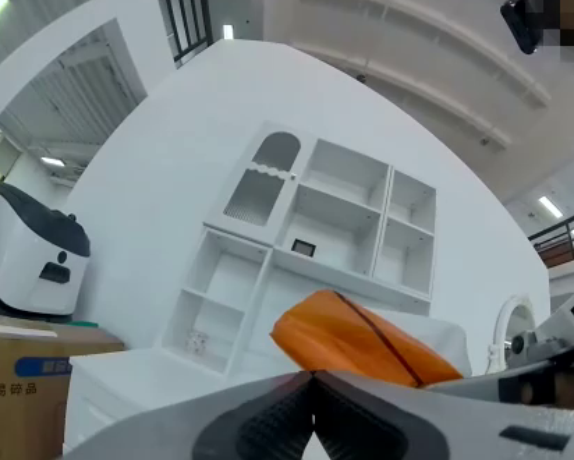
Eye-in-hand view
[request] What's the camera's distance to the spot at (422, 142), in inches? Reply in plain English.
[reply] It's 56.1 inches away.
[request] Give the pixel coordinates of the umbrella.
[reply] I'd need a view that shows the umbrella, and this one doesn't.
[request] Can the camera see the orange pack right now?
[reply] yes
